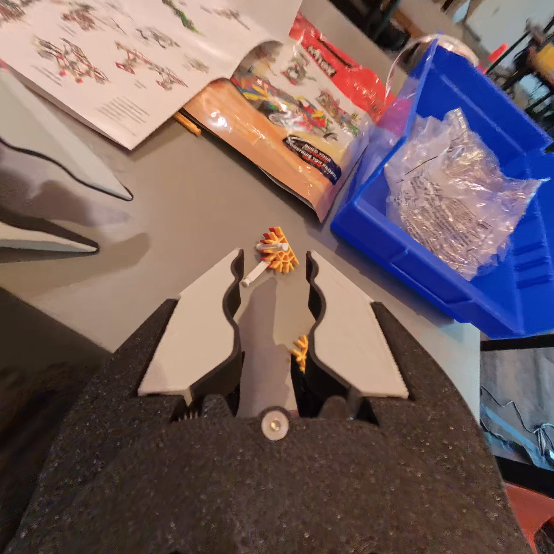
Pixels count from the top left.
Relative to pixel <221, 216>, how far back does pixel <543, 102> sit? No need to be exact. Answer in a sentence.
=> My estimate is 313 cm.
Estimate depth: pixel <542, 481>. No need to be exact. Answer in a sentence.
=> It's about 83 cm away.
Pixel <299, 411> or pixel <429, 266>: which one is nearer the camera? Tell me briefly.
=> Pixel <299, 411>, I think.
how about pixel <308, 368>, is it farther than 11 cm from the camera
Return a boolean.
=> false
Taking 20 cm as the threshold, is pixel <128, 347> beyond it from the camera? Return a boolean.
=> false
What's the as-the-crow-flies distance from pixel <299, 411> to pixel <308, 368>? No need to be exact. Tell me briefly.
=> Just about 11 cm.
